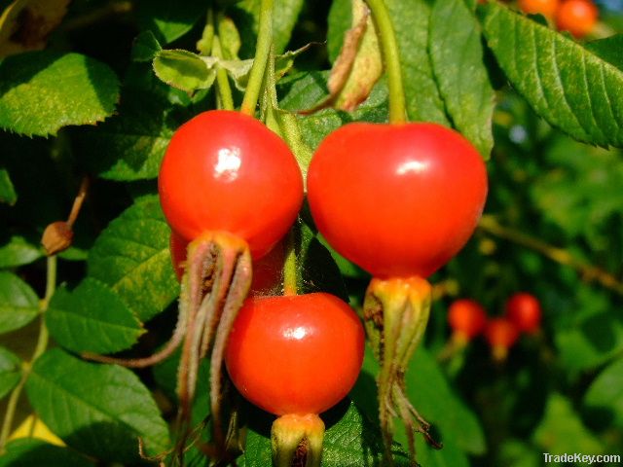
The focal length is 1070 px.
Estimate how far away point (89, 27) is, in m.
0.219
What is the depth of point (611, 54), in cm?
17.7
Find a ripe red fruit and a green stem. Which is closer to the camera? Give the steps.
Ripe red fruit: pixel (397, 195), depth: about 13.8 cm
Green stem: pixel (222, 78), depth: about 16.5 cm
Depths: 13.8 < 16.5
Closer to the camera: ripe red fruit
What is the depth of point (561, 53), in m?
0.184
